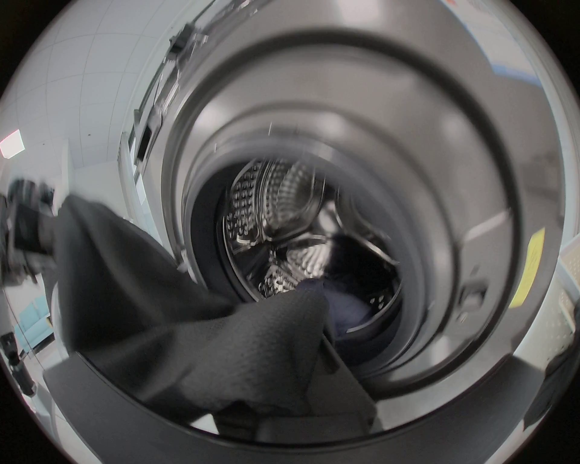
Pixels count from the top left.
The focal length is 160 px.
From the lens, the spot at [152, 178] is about 22.6 centimeters away.
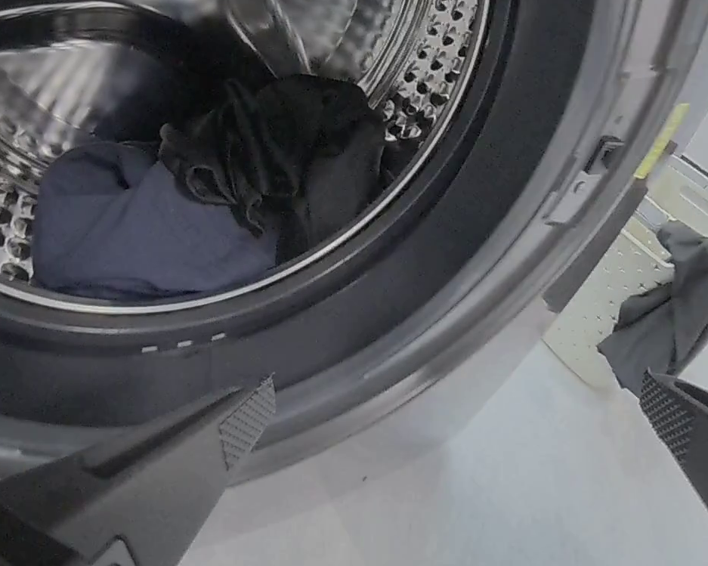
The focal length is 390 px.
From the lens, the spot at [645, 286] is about 46.1 centimeters away.
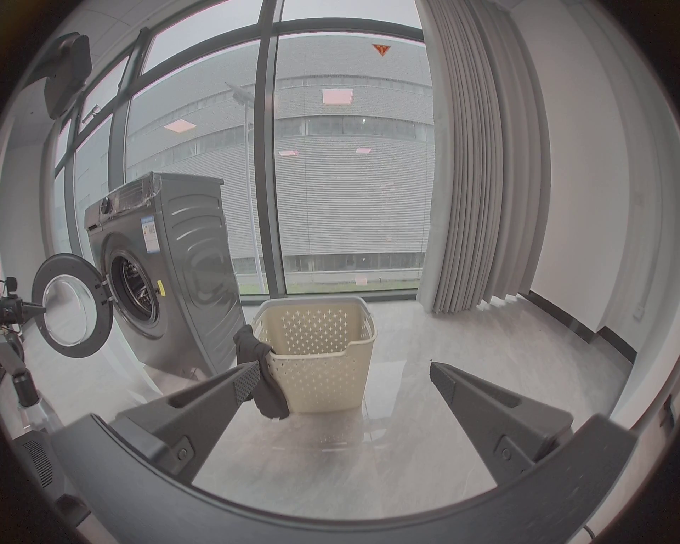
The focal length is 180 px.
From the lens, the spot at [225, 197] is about 104.7 centimeters away.
